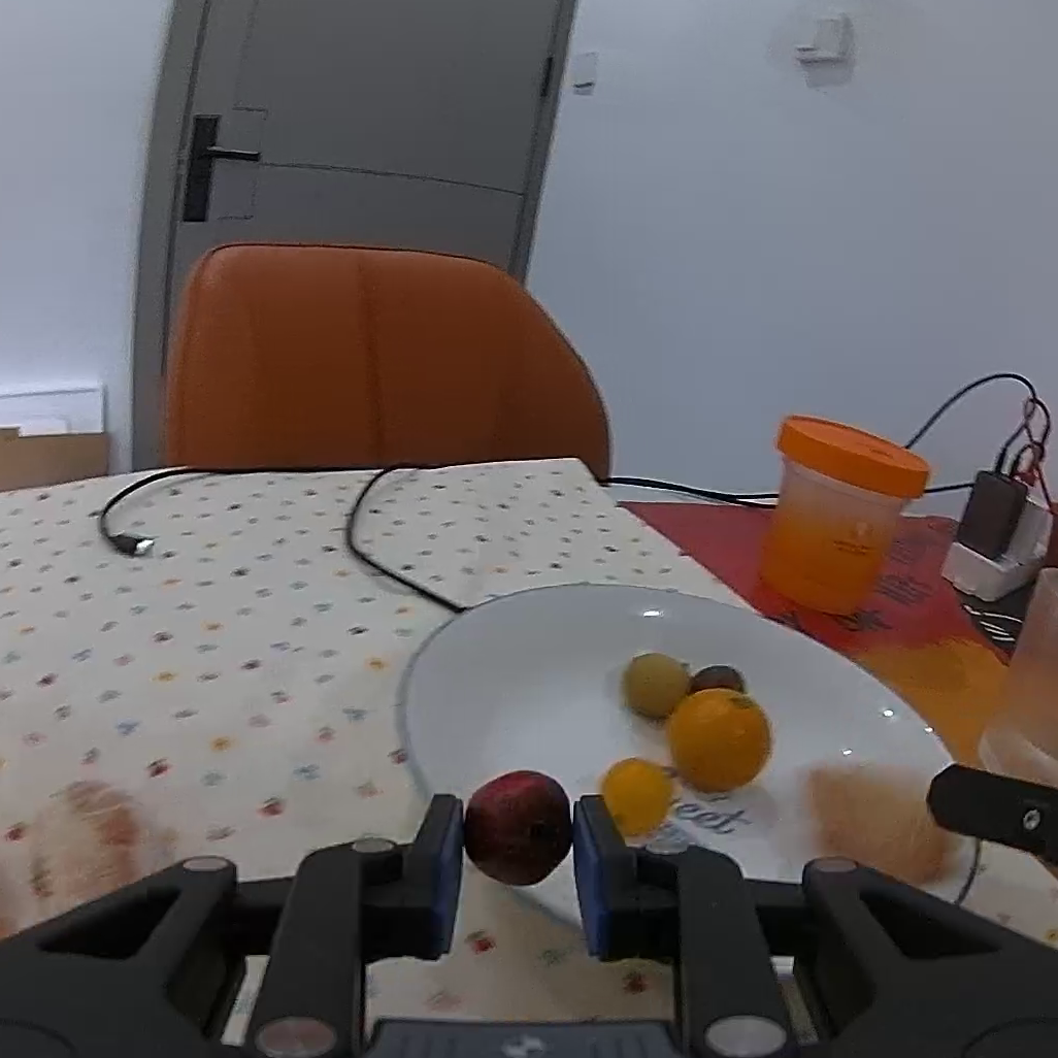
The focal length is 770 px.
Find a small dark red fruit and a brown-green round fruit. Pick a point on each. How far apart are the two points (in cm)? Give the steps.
Small dark red fruit: pixel (516, 829), depth ~ 13.9 cm
Brown-green round fruit: pixel (653, 681), depth ~ 30.5 cm
Difference across the image ~ 5.6 cm
Depth difference = 30.5 - 13.9 = 16.6 cm
Straight-line distance = sqrt(difference across the image**2 + depth difference**2) = sqrt(5.6**2 + 16.6**2) = 17.5 cm
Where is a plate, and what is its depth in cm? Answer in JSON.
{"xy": [516, 685], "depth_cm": 29.3}
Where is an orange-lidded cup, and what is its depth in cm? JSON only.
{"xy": [848, 481], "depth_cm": 41.8}
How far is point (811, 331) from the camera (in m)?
0.988
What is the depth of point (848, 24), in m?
0.771
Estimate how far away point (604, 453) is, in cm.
79.1
